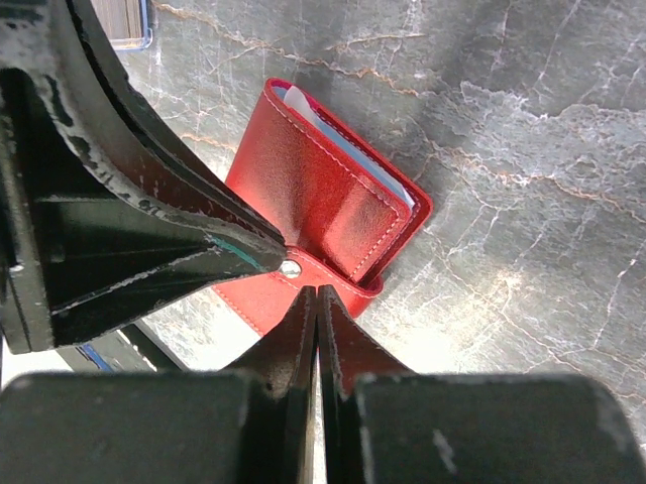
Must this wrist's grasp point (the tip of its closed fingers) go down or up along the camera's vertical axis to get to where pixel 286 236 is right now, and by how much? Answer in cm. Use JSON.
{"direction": "up", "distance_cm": 2.0}

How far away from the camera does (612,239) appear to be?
0.131 metres

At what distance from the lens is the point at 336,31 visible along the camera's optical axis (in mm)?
153

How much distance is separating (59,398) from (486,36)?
0.139 m

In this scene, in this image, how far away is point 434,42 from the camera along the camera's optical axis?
5.41 inches

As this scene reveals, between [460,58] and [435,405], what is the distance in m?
0.129

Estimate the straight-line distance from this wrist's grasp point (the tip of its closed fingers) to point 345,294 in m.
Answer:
0.019

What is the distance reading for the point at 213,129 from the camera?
20.2 centimetres

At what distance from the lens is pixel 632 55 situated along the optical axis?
113 millimetres

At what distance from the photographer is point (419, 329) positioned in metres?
0.182

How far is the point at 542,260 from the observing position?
0.144 m

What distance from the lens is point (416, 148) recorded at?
0.504 ft

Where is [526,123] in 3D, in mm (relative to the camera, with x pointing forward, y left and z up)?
(132, -62, 36)

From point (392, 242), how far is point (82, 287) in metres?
0.094

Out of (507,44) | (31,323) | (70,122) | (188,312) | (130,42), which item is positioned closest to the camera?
(70,122)

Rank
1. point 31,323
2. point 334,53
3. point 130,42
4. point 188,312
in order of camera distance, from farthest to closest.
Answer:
point 188,312 > point 130,42 > point 334,53 > point 31,323

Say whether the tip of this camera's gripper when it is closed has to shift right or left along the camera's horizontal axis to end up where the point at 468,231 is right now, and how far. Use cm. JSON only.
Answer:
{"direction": "right", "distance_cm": 5.3}

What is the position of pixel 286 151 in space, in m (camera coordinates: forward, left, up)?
(0.155, 0.013, 0.032)

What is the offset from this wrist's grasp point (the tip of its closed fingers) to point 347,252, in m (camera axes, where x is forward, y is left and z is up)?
(0.004, -0.010, 0.014)

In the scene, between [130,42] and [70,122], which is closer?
[70,122]

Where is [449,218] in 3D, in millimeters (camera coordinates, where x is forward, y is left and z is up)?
(157, -46, 9)

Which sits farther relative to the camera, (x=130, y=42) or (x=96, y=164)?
(x=130, y=42)

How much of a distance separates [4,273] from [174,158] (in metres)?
0.047

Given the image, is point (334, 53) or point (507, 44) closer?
point (507, 44)

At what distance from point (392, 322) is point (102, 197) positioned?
0.435 feet

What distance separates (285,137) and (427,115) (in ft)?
0.162

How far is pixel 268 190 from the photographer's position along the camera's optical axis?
166mm
